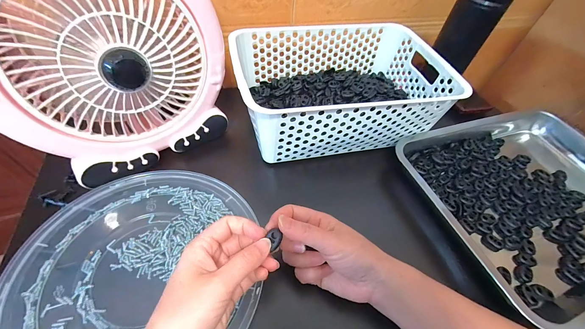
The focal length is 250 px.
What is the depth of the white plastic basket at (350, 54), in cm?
40.2
